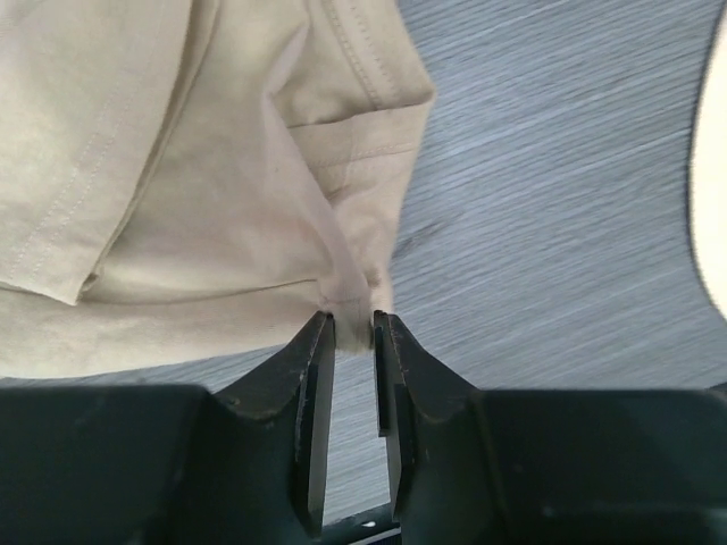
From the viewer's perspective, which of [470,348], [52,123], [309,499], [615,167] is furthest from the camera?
[470,348]

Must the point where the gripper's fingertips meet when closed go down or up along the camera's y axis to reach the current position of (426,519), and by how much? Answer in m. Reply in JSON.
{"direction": "down", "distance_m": 0.019}

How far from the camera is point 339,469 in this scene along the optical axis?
24.4 cm

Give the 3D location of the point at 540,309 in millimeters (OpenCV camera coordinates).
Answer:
(87, 19, 221)

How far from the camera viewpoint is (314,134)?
0.571 ft

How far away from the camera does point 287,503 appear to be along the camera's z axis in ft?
0.23

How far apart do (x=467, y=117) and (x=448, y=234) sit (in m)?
0.05

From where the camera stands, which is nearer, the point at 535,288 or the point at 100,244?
the point at 100,244

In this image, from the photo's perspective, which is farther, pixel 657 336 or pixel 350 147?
pixel 657 336

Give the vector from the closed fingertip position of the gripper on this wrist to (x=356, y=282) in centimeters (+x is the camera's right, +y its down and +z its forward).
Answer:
(-0.1, -1.4, 3.9)

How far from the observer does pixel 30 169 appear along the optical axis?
0.16m

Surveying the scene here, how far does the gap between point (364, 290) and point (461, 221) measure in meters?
0.05

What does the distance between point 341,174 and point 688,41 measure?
0.502ft

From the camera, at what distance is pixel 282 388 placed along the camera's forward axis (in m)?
0.08

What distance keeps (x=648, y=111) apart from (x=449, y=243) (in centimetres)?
10.2

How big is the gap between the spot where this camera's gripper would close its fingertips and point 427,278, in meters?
0.07

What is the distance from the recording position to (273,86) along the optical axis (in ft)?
0.54

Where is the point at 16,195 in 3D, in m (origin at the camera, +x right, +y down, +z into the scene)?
(-0.132, -0.029, 0.167)

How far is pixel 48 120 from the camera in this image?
158mm

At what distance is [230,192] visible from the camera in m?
0.18

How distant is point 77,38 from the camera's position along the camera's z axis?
0.15 metres

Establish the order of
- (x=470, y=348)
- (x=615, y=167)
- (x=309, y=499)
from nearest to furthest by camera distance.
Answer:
(x=309, y=499) < (x=615, y=167) < (x=470, y=348)

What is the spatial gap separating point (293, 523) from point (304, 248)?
0.390 feet

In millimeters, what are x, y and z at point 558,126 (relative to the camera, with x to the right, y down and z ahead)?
(82, -62, 188)

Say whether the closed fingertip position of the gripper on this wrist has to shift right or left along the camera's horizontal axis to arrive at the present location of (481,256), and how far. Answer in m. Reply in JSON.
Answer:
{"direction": "right", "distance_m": 0.056}

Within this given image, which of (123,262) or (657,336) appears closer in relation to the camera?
(123,262)
